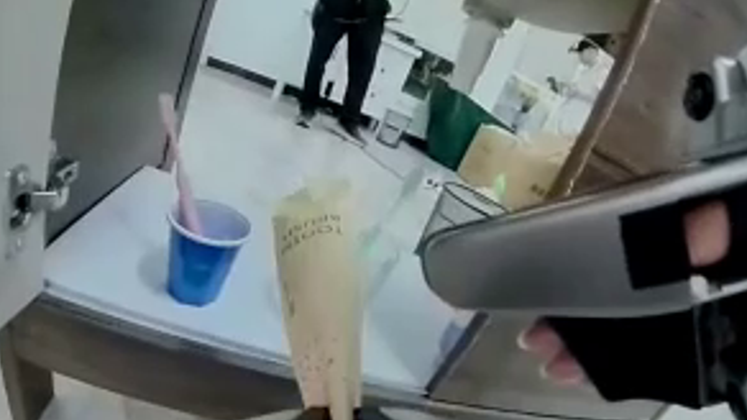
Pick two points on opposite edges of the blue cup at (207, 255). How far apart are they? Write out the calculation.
Actual size ≈ 9.0 cm
Edges: (206, 303), (210, 201)
Apparent size = √((210 - 206)² + (303 - 201)²) = 102 px
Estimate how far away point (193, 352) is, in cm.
29.2
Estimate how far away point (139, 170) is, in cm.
49.6
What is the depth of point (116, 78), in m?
0.335
